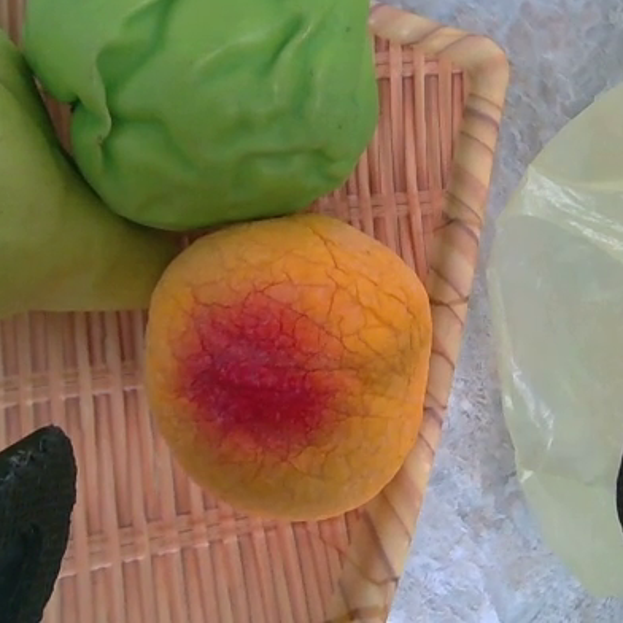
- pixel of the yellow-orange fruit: [290, 366]
